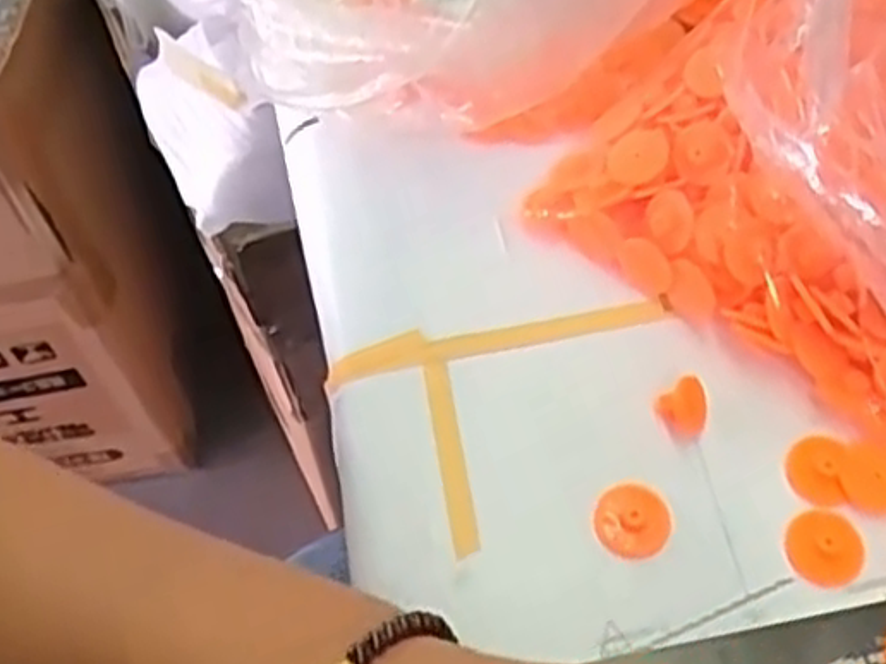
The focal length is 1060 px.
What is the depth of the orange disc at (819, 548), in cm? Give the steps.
Edge pixels: (784, 549), (864, 549)
Physical size ~ 2.4 cm
Apparent size = 864 - 784 = 80 px
Depth = focal length * physical size / apparent size = 1060 * 2.4 / 80 = 31.8 cm
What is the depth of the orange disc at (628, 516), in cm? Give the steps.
Edge pixels: (592, 522), (672, 522)
Physical size ~ 2.4 cm
Apparent size = 672 - 592 = 80 px
Depth = focal length * physical size / apparent size = 1060 * 2.4 / 80 = 31.8 cm
